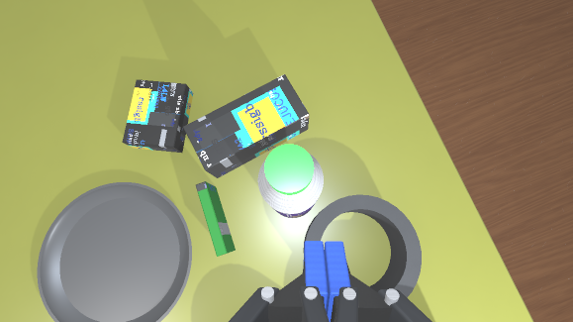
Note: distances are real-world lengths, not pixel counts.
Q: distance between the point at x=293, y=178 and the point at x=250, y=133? About 12.3cm.
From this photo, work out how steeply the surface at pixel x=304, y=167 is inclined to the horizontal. About 0 degrees.
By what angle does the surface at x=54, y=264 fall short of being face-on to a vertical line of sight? About 28 degrees.
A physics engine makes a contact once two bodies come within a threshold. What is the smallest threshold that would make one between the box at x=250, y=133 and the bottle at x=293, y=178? About 3.0cm.
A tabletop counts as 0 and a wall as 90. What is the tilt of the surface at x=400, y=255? About 90 degrees.
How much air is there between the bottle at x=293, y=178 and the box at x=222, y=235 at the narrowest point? About 4.9cm.
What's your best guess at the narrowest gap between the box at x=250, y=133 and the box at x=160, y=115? About 1.4cm.
